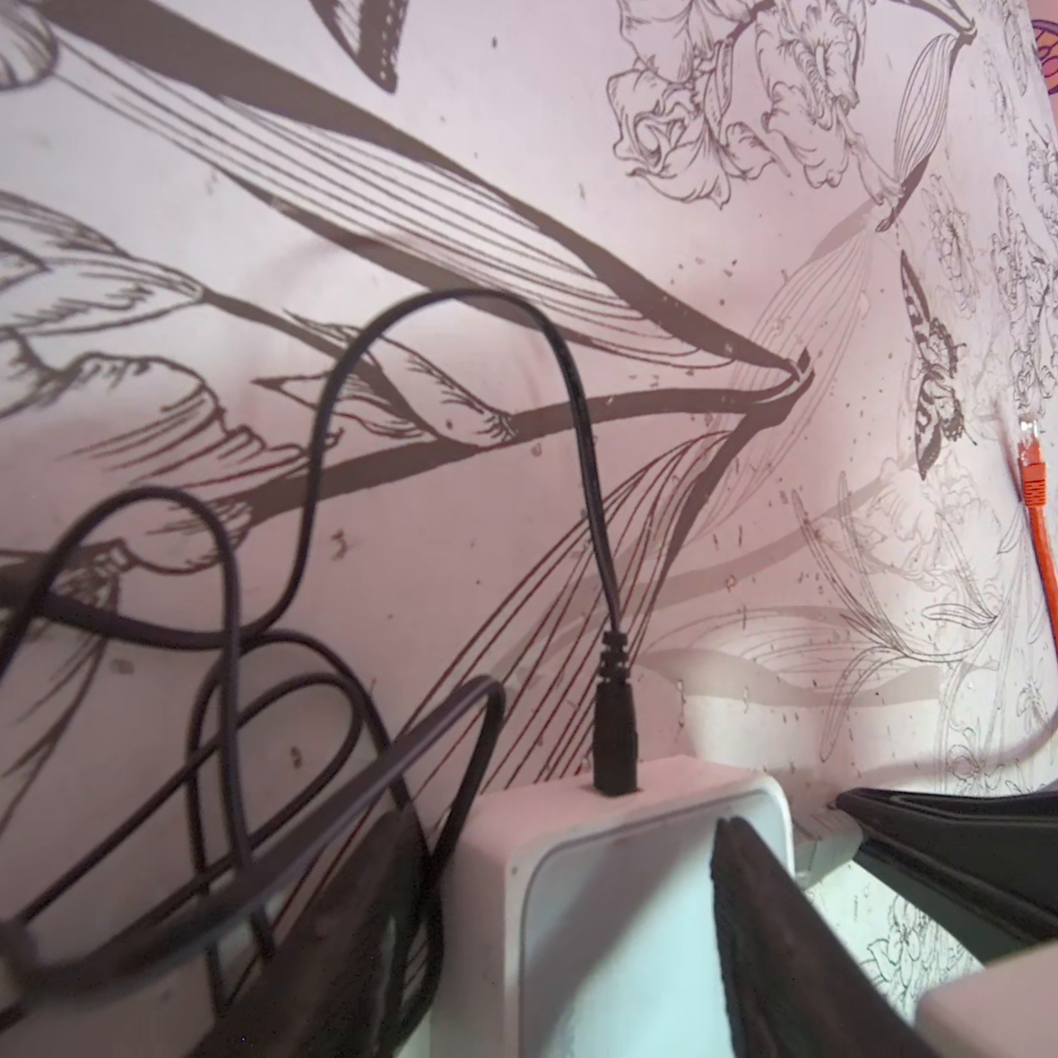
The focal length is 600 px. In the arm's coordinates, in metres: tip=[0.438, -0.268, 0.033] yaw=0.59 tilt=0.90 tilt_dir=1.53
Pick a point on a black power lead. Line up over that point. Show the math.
Black power lead: pixel (182, 925)
Where the gripper would land: (558, 857)
Gap right in the picture ≈ -0.048 m
Gap up in the picture ≈ -0.003 m
Picture right, in the arm's axes = (cos(yaw), sin(yaw)) = (cos(0.59), sin(0.59)) = (0.831, 0.556)
Picture up, in the arm's axes = (-sin(yaw), cos(yaw)) = (-0.556, 0.831)
Move = gap right × picture right + gap up × picture up = -0.048 × (0.831, 0.556) + (-0.003) × (-0.556, 0.831) = (-0.038, -0.029) m
New position = tip + move = (0.438, -0.268) + (-0.038, -0.029) = (0.400, -0.297) m
Distance to move = √((-0.038)² + (-0.029)²) = 0.048 m
Lined up already (within 0.02 m)? 0.048 ≥ 0.02, so no
